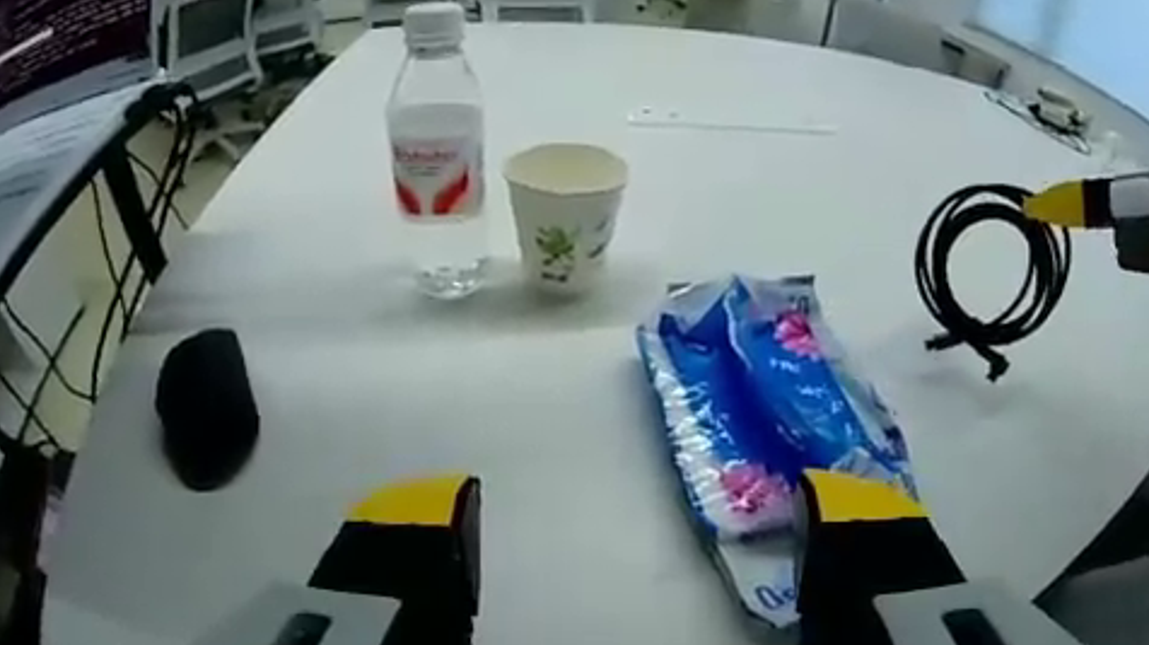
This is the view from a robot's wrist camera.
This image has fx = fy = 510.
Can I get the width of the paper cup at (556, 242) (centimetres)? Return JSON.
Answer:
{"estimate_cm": 5.9}
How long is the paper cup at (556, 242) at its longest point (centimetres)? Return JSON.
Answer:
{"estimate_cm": 9.4}
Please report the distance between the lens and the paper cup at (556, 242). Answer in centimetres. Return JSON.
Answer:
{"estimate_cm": 29.5}
